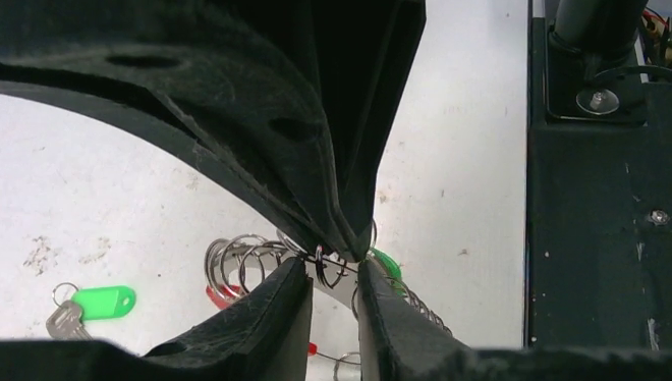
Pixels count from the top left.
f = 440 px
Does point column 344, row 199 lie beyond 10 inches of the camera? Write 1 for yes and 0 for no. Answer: 0
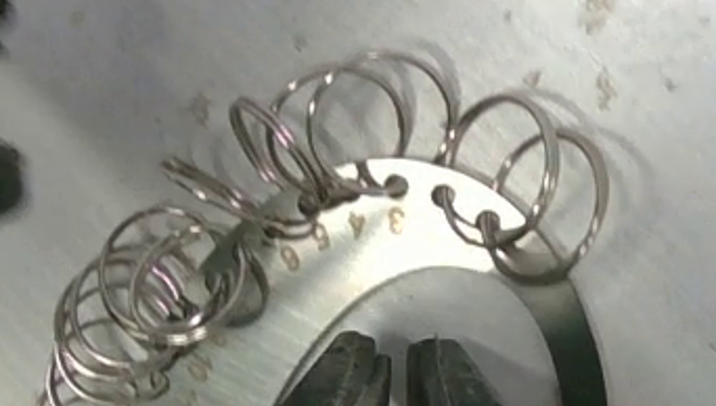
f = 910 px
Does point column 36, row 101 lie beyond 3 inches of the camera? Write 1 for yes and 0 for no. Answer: 1
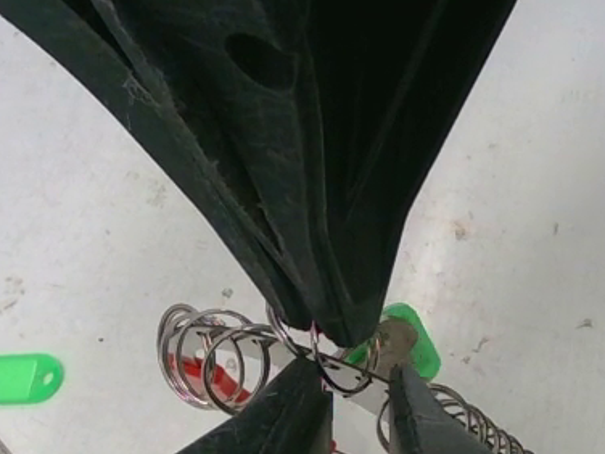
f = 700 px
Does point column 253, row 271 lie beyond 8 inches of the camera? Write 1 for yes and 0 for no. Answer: 0
